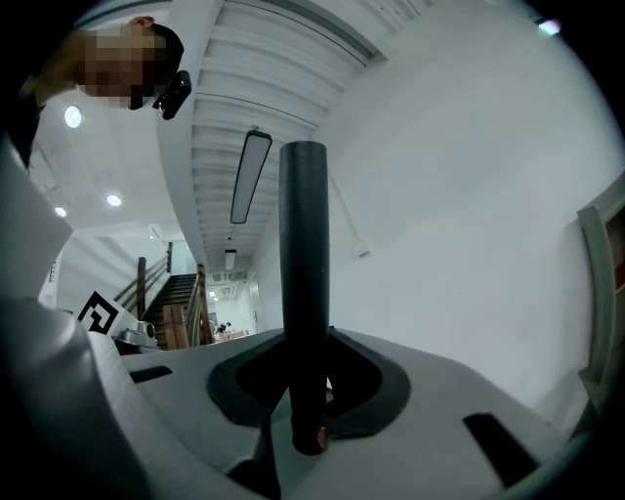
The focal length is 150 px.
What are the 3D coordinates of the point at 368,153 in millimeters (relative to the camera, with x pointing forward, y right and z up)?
(828, 366, 650)

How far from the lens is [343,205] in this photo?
1.049 metres

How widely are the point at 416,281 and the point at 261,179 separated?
6.121 feet

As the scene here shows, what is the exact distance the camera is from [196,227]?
1.904 meters

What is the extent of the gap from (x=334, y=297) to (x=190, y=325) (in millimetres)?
1708

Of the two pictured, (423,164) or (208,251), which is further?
(208,251)

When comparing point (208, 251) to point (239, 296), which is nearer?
point (208, 251)

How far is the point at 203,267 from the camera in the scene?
9.342ft

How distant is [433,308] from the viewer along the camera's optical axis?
582 millimetres

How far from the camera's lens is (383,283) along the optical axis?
2.693 ft

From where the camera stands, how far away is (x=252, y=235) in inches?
113.10

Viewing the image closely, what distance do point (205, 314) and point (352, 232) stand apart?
318.4cm

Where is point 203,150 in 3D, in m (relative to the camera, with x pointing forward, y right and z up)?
(1.054, -1.053, 0.980)

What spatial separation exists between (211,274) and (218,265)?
59.7 cm

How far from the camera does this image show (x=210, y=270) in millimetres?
3680

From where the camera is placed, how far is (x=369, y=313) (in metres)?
0.900

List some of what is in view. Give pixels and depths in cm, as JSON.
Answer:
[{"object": "black nozzle", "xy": [304, 245], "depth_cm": 8.3}]

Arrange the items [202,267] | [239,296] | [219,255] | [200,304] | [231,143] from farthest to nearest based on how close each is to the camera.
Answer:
1. [239,296]
2. [219,255]
3. [202,267]
4. [200,304]
5. [231,143]
